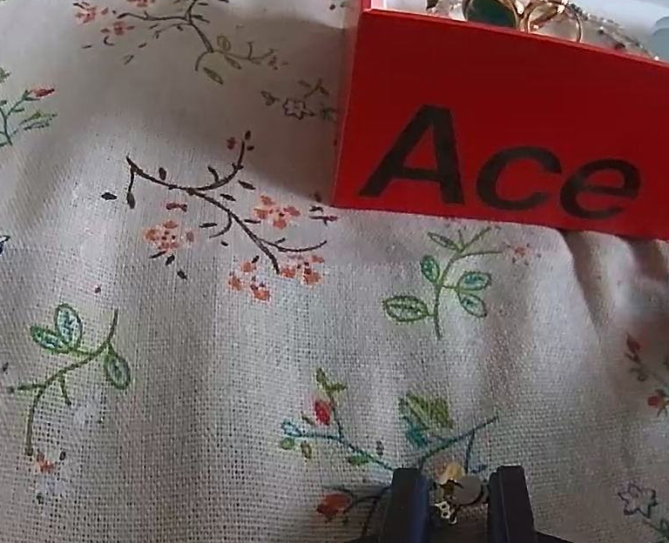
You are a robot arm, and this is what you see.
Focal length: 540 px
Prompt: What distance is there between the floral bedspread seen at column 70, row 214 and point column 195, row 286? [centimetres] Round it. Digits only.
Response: 4

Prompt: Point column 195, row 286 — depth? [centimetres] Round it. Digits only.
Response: 14

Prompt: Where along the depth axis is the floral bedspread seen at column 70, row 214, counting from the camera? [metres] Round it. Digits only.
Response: 0.14

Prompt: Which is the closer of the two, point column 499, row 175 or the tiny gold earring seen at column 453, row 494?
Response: tiny gold earring seen at column 453, row 494

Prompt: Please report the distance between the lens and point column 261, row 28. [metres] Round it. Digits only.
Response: 0.21

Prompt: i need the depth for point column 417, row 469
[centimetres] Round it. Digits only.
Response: 11

